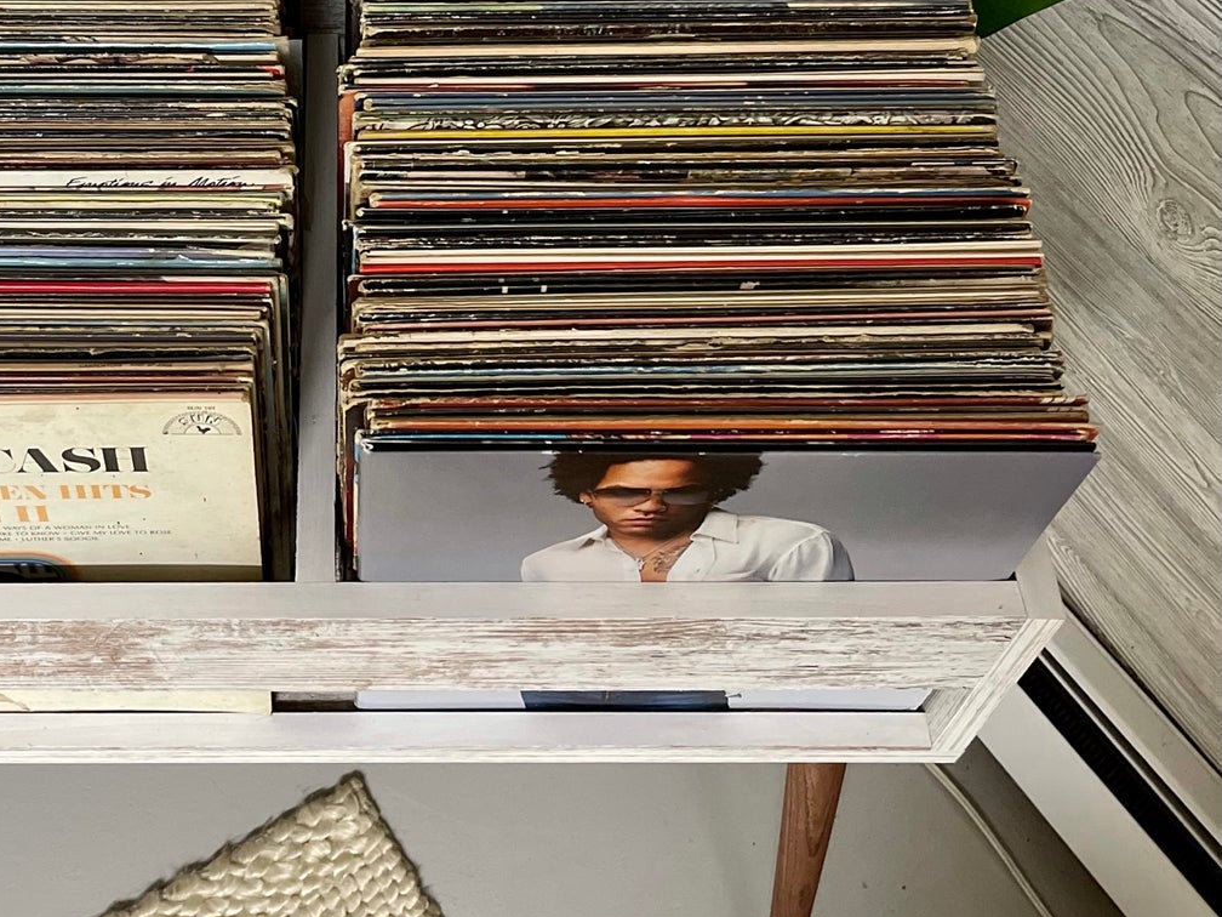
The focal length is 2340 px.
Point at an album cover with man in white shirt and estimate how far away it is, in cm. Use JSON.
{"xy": [702, 512], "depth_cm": 103.1}
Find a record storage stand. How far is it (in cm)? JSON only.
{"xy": [313, 609], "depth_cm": 106.9}
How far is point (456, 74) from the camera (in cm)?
108.1
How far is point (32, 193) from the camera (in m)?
1.067
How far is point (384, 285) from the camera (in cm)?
102.9
